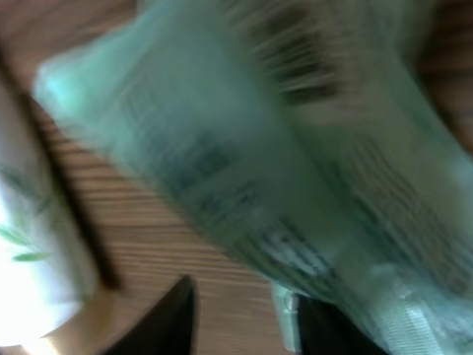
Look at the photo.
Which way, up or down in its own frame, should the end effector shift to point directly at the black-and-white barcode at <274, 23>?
up
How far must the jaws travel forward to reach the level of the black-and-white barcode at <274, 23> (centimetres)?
1.4 cm
